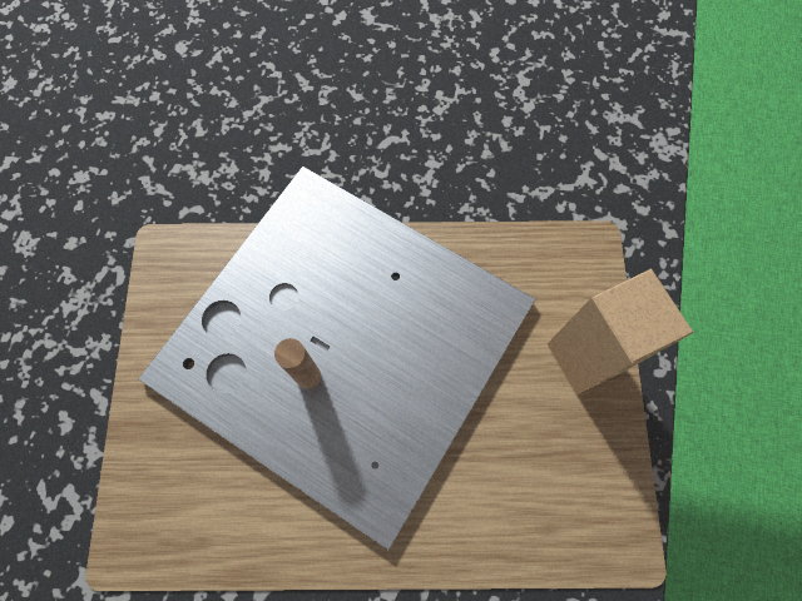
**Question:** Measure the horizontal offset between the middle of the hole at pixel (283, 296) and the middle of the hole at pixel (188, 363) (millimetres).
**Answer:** 75 mm

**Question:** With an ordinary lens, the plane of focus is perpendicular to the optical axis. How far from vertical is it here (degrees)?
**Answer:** 72 deg

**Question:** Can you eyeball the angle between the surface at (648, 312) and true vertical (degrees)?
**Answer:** 90 deg

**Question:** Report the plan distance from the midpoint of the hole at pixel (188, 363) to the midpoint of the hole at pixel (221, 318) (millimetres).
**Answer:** 35 mm

